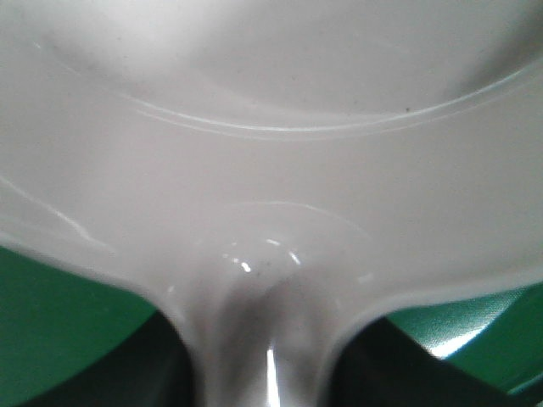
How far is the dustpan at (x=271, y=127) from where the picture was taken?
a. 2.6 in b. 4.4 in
b.
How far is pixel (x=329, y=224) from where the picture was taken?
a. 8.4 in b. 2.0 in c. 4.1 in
c.
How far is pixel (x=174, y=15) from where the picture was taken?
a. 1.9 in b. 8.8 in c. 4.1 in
c.
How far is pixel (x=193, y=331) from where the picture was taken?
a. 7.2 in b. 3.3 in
b.
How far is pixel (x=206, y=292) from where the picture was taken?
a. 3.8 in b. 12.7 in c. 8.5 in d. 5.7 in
a.
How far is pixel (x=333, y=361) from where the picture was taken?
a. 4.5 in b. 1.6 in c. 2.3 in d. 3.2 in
d.
